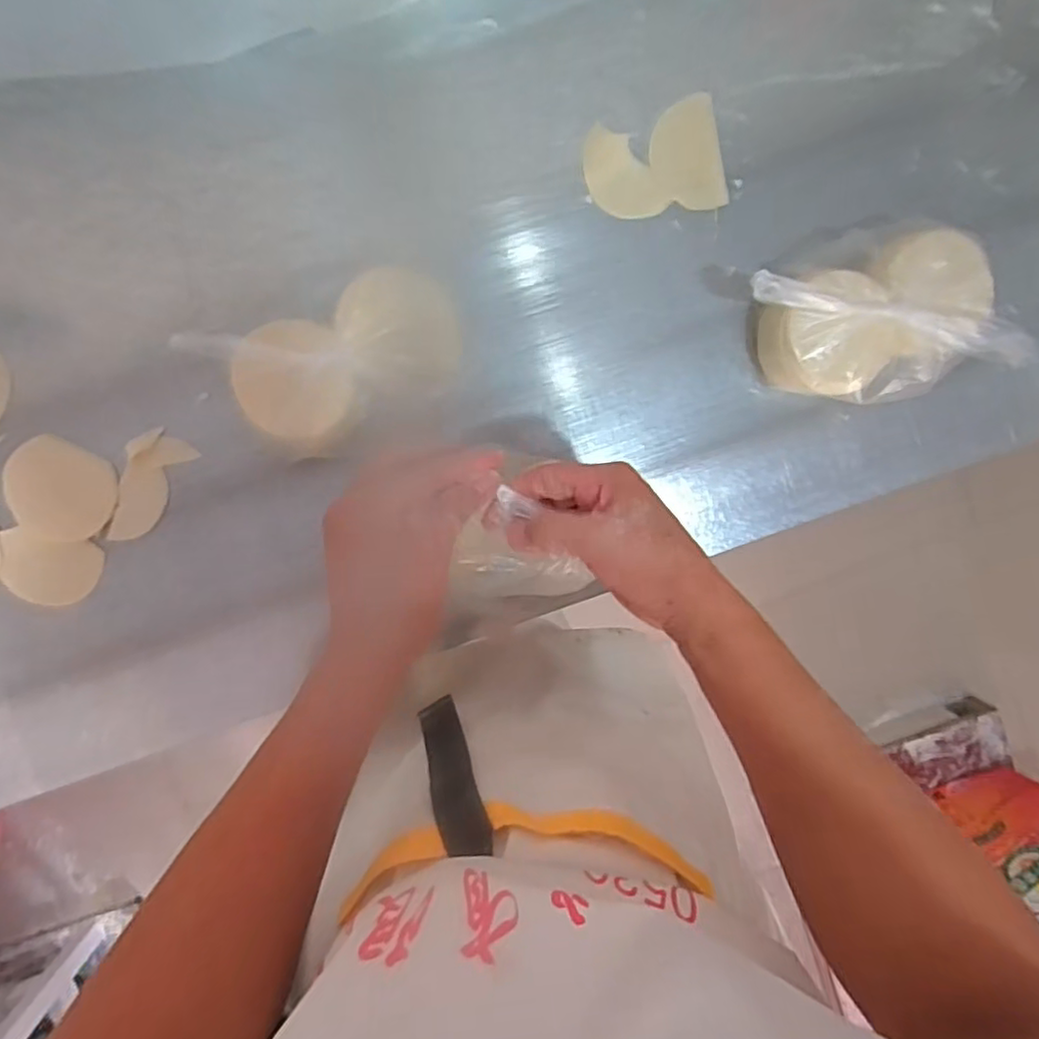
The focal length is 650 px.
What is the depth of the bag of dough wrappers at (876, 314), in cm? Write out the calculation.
Edges: (753, 350), (993, 284)
Actual size ≈ 19.8 cm
Size in pixels = √((993 − 753)² + (350 − 284)²) = 249 px
Depth = focal length × actual size ÷ size in pixels = 650 × 19.8 ÷ 249 = 51.7 cm
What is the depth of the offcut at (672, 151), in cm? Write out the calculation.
Edges: (583, 175), (721, 150)
Actual size ≈ 11.2 cm
Size in pixels = √((721 − 583)² + (175 − 150)²) = 140 px
Depth = focal length × actual size ÷ size in pixels = 650 × 11.2 ÷ 140 = 52.0 cm
